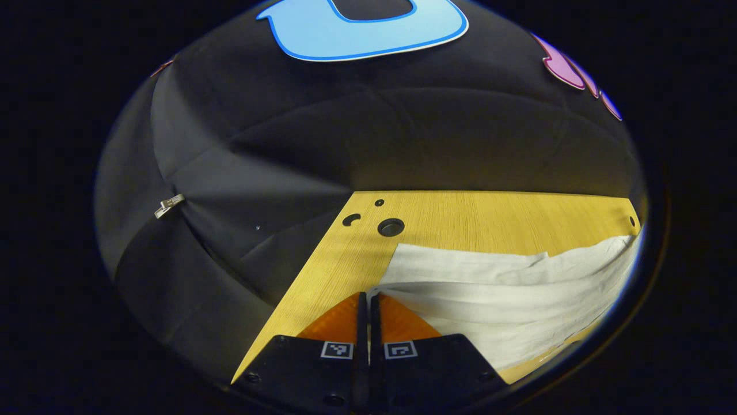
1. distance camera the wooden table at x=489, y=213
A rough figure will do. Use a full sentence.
In camera coordinates, the wooden table at x=489, y=213 has a depth of 0.33m.
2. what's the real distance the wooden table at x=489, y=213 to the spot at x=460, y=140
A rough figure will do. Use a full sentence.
The actual distance between the wooden table at x=489, y=213 and the spot at x=460, y=140 is close to 0.18m.
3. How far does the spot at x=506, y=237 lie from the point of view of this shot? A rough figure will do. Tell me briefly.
Measured from the camera, the spot at x=506, y=237 is 0.27m away.
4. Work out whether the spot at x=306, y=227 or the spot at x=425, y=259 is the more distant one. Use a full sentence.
Out of the spot at x=306, y=227 and the spot at x=425, y=259, the one further from the camera is the spot at x=306, y=227.
